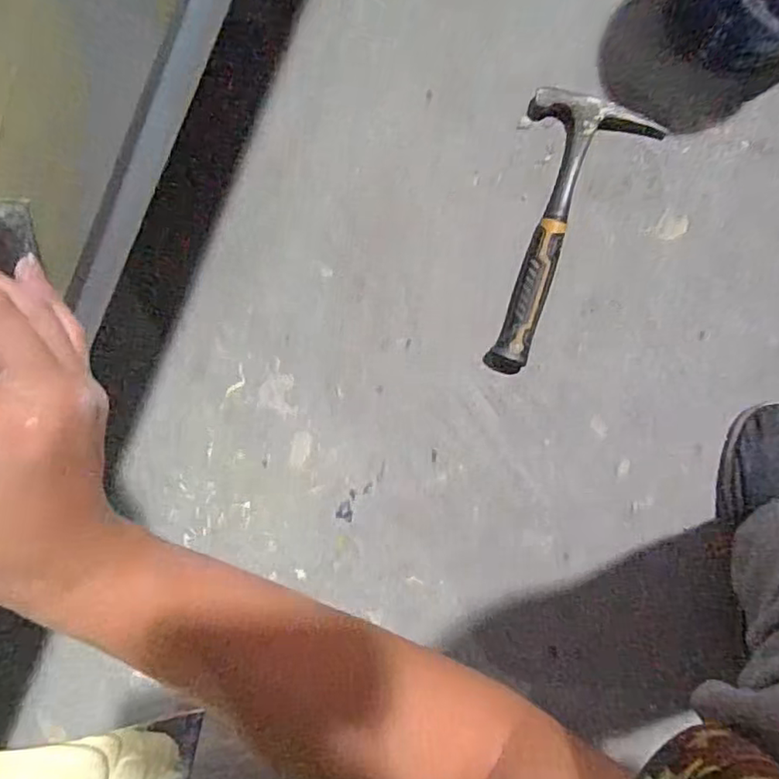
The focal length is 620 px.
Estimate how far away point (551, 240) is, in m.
0.60
